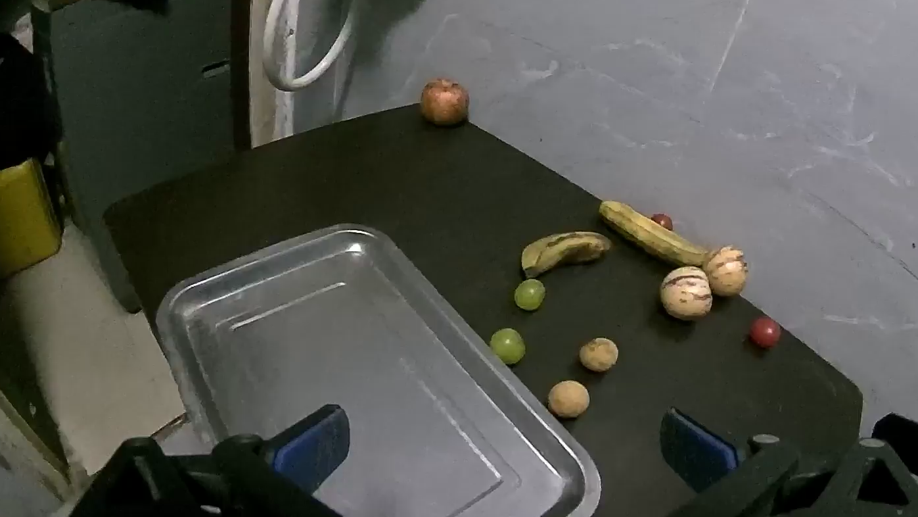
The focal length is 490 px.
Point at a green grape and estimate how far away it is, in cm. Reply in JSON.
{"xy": [531, 291], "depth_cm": 40.6}
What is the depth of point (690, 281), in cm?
42.5
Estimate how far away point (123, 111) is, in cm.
77.9
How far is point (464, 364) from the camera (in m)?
0.355
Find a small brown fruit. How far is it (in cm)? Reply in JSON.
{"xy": [567, 398], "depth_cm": 33.3}
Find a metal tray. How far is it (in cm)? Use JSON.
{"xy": [330, 314], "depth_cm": 35.9}
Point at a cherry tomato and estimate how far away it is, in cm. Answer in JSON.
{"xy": [764, 333], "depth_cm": 44.1}
